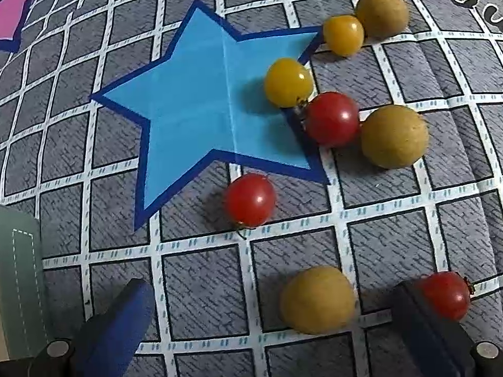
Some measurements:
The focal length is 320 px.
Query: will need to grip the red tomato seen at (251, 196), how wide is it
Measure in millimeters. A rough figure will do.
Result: approximately 19 millimeters
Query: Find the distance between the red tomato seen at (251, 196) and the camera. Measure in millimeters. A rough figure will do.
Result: approximately 118 millimeters
